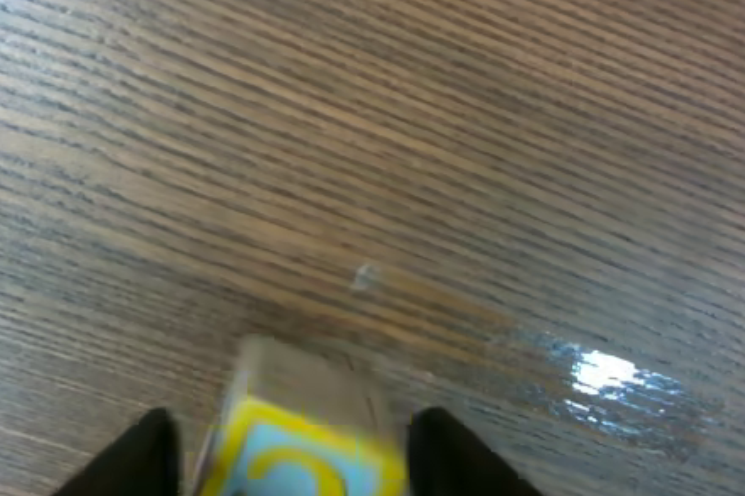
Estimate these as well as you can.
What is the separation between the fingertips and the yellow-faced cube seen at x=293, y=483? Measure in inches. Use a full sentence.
Measured from the fingertips, the yellow-faced cube seen at x=293, y=483 is 0.3 inches away.

